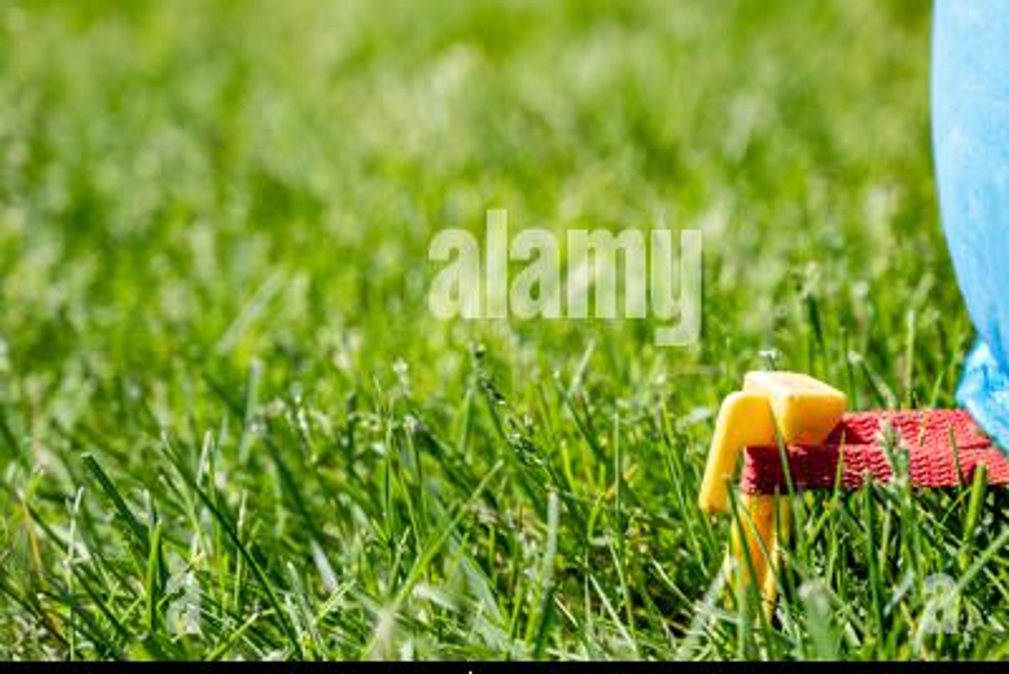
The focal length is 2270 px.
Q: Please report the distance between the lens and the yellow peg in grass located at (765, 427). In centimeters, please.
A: 99 centimeters
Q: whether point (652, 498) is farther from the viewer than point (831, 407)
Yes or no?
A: Yes
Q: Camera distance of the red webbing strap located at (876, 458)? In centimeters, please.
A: 100 centimeters
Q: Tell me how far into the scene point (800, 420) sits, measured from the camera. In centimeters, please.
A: 99 centimeters
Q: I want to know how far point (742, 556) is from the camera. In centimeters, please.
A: 99 centimeters
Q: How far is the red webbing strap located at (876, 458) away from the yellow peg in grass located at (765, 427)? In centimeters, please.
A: 5 centimeters
